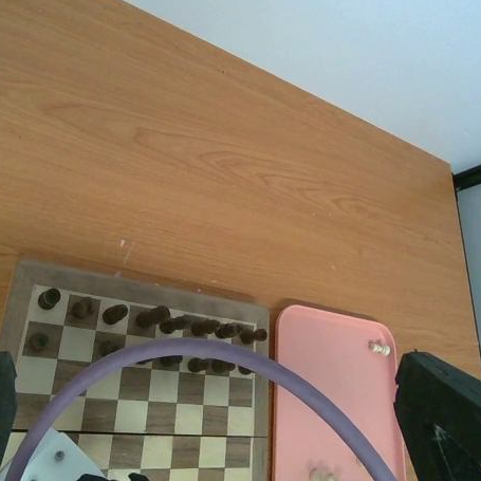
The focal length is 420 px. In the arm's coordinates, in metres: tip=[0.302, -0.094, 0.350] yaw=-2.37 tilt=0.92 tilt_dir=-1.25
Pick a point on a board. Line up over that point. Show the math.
Board: at (176, 406)
Where the gripper would land: (94, 381)
Offset right in the image: about 0.146 m
Offset up in the image: about -0.021 m
Image right, in the arm's axes = (cos(yaw), sin(yaw)) = (cos(-2.37), sin(-2.37)) = (-0.717, -0.697)
Image up, in the arm's axes = (-sin(yaw), cos(yaw)) = (0.697, -0.717)
Move = offset right * image right + offset up * image up = 0.146 * (-0.717, -0.697) + (-0.021) * (0.697, -0.717) = (-0.119, -0.087) m
Goal = tip + move = (0.302, -0.094) + (-0.119, -0.087) = (0.183, -0.181) m
Distance to move = sqrt((-0.119)^2 + (-0.087)^2) = 0.147 m
Lined up to begin with (within 0.02 m)? 0.147 >= 0.02, so no
